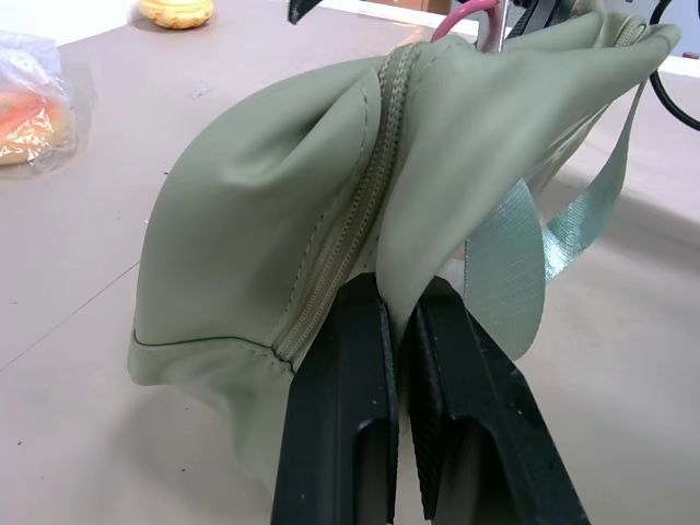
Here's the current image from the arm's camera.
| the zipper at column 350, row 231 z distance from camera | 95 mm |
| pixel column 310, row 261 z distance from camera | 101 mm |
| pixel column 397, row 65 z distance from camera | 87 mm |
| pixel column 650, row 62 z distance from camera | 101 mm |
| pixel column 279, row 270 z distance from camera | 102 mm |
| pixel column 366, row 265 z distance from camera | 97 mm |
